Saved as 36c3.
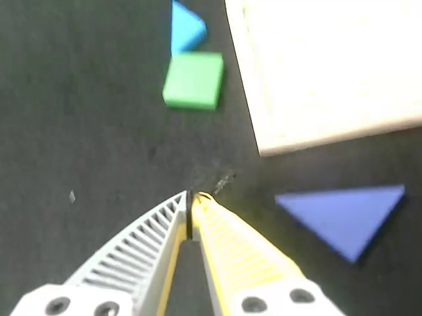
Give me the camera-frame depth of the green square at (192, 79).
20.3 cm
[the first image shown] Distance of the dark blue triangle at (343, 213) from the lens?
16.1 cm
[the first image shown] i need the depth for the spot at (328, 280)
15.3 cm
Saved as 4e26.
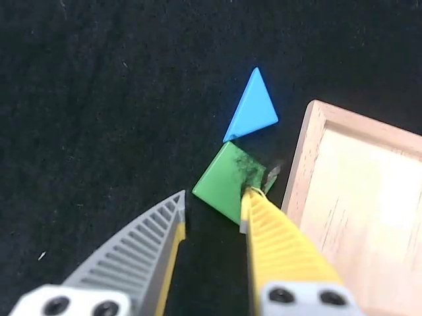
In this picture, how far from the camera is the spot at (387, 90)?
18.4 cm
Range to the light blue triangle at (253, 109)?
16.5 cm
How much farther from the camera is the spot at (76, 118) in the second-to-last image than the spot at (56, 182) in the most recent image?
5.8 cm
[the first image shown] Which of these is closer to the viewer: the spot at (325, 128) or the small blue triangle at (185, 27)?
the spot at (325, 128)
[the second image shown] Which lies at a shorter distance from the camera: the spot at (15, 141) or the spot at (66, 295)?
the spot at (66, 295)
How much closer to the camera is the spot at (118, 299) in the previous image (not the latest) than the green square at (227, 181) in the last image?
9.0 cm
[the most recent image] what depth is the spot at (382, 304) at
17.4 cm
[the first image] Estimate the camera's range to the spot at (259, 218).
17.0 cm
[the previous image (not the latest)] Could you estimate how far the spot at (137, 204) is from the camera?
18.4 cm
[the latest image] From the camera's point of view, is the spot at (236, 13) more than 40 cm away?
no
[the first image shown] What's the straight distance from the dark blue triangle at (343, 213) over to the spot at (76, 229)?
15.5 cm
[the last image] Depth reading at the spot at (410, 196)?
18.0 cm
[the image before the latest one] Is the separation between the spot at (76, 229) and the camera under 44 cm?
yes
